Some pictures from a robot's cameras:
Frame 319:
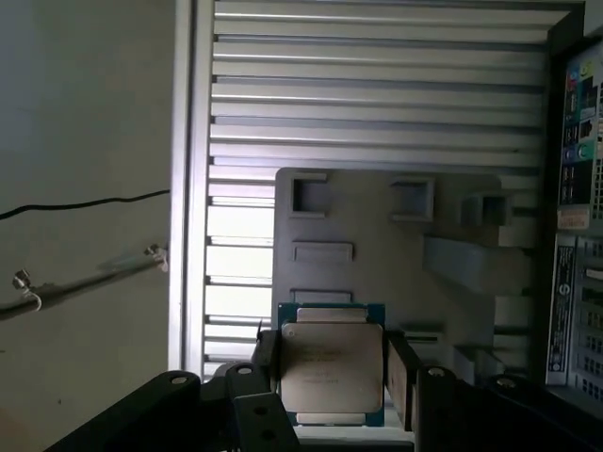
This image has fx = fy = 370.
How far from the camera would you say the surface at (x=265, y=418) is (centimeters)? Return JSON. {"result_cm": 9}
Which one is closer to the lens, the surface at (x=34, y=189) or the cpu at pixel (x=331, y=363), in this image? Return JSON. {"result": "cpu at pixel (x=331, y=363)"}
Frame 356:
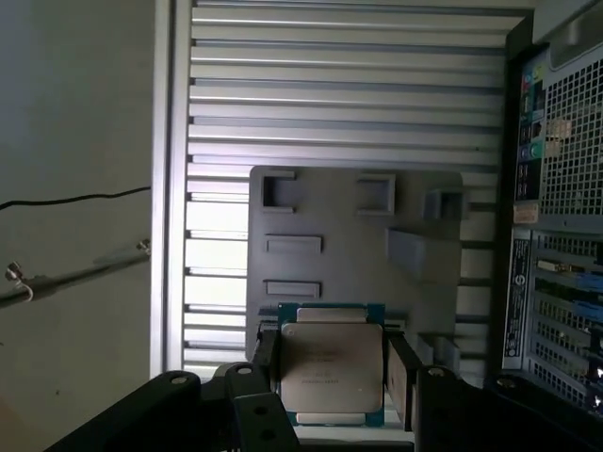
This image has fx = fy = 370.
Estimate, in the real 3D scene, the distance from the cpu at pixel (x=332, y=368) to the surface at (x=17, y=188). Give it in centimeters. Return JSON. {"result_cm": 148}
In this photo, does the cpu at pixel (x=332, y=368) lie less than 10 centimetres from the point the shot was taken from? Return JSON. {"result": false}
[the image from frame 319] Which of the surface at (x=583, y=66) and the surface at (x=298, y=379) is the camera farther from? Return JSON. {"result": "surface at (x=583, y=66)"}
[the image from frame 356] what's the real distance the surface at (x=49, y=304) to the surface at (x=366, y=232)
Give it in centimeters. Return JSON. {"result_cm": 131}
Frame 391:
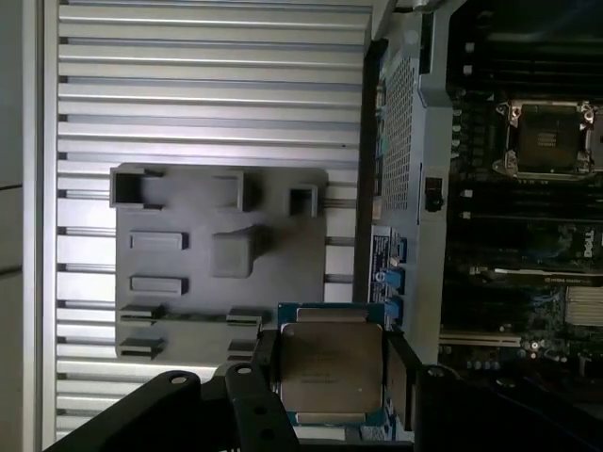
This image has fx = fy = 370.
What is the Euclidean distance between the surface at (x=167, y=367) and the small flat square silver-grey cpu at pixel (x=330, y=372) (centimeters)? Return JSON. {"result_cm": 30}
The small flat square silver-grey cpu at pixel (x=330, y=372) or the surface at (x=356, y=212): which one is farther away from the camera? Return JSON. {"result": "surface at (x=356, y=212)"}
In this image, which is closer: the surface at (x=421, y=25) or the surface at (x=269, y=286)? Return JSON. {"result": "surface at (x=421, y=25)"}
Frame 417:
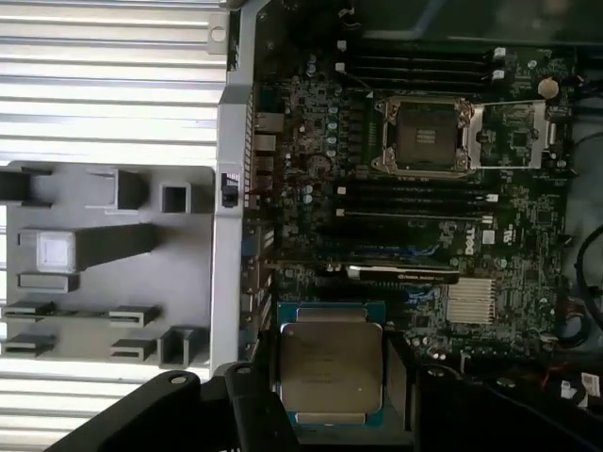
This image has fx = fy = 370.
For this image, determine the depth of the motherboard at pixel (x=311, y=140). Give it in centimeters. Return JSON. {"result_cm": 36}
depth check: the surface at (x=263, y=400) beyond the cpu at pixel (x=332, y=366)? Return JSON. {"result": false}
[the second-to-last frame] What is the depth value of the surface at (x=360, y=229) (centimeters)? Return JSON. {"result_cm": 38}
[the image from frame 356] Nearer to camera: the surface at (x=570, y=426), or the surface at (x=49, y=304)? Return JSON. {"result": "surface at (x=570, y=426)"}
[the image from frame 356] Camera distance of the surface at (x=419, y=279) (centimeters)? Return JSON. {"result_cm": 25}
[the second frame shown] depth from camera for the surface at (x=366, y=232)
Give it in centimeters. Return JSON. {"result_cm": 38}
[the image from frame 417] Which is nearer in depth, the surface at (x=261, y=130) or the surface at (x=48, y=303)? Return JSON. {"result": "surface at (x=261, y=130)"}
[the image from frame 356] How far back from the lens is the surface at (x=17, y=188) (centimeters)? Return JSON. {"result_cm": 125}
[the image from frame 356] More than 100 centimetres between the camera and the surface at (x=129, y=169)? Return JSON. {"result": true}
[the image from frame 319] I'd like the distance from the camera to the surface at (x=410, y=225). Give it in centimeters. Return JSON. {"result_cm": 36}
